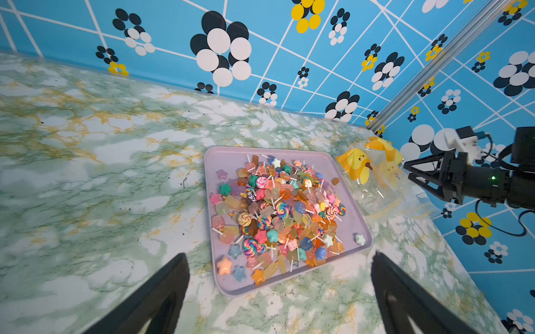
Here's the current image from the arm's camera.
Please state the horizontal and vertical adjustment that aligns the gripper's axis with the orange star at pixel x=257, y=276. Shift 3.2cm to the left and 22.1cm down.
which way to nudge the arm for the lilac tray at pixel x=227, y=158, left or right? I'm going with left.
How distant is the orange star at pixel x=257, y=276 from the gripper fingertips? About 26.0cm straight-line.
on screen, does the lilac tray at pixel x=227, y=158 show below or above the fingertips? The lilac tray at pixel x=227, y=158 appears above the fingertips in the shot.
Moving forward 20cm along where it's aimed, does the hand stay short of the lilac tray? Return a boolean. True
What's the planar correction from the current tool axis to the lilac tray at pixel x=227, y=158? Go 11.2cm to the left and 10.8cm down.
